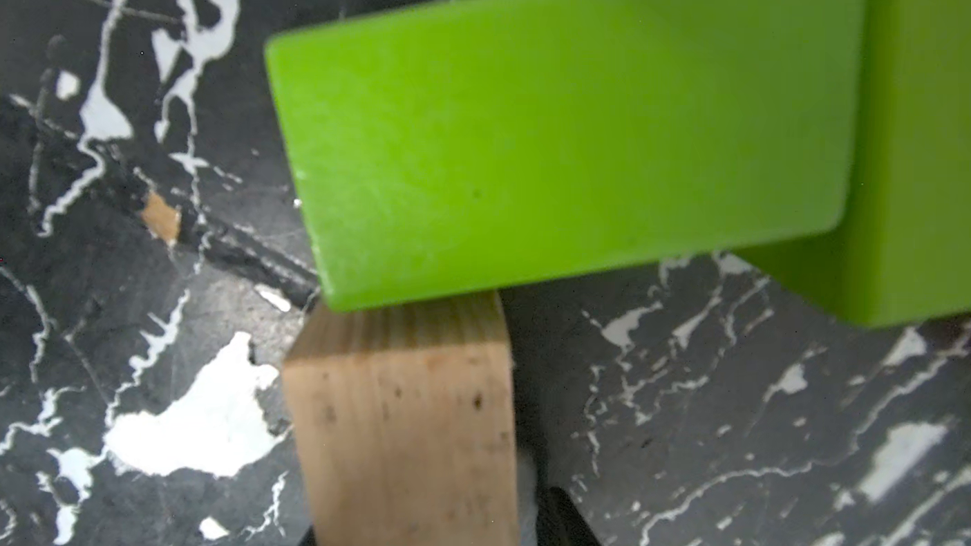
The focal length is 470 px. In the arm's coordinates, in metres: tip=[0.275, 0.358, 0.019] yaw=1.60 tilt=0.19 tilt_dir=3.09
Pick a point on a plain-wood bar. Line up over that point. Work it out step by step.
Plain-wood bar: pixel (412, 475)
Spot straight below the gripper: (479, 517)
Error right in the image ≈ -0.010 m
Error up in the image ≈ 0.032 m
Image right, in the arm's axes = (cos(yaw), sin(yaw)) = (cos(1.60), sin(1.60)) = (-0.029, 1.000)
Image up, in the arm's axes = (-sin(yaw), cos(yaw)) = (-1.000, -0.029)
Move = error right × image right + error up × image up = -0.010 × (-0.029, 1.000) + 0.032 × (-1.000, -0.029) = (-0.032, -0.011) m
New position = tip + move = (0.275, 0.358) + (-0.032, -0.011) = (0.243, 0.347) m
Distance to move = √((-0.032)² + (-0.011)²) = 0.034 m
Already lined up (within 0.02 m)? 0.034 ≥ 0.02, so no
